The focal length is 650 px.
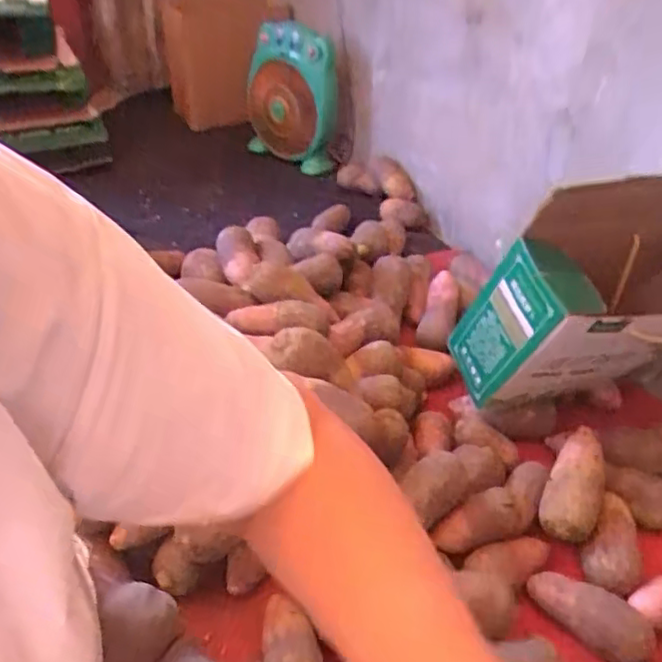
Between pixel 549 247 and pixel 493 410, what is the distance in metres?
0.294

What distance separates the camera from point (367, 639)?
0.256 metres

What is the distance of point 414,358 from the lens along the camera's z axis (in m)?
1.101

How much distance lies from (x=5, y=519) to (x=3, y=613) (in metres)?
0.038

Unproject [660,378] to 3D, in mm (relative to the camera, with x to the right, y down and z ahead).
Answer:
(536, 77, 1049)

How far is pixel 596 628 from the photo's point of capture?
2.585 feet

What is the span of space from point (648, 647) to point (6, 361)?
0.836 metres

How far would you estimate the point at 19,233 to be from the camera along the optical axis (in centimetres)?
19.6

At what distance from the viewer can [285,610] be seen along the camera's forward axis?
30.37 inches

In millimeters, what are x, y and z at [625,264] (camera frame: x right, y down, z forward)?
(433, -98, 948)

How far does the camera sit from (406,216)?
4.740 ft

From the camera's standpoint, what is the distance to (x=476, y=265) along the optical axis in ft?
4.585

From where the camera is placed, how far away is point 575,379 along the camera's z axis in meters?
0.943

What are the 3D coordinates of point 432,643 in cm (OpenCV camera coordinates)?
(3.8, 11.7, 24.3)

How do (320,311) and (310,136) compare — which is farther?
(310,136)

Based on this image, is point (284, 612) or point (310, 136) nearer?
point (284, 612)

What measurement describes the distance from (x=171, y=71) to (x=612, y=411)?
131.5 cm

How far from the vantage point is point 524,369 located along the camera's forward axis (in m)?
0.883

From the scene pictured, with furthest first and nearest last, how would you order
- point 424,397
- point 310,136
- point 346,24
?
1. point 310,136
2. point 346,24
3. point 424,397

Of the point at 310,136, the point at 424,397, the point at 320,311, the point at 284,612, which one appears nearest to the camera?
the point at 284,612

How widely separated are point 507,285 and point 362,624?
0.665 metres

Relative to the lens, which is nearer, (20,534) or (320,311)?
(20,534)

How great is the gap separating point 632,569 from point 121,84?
1.643 metres
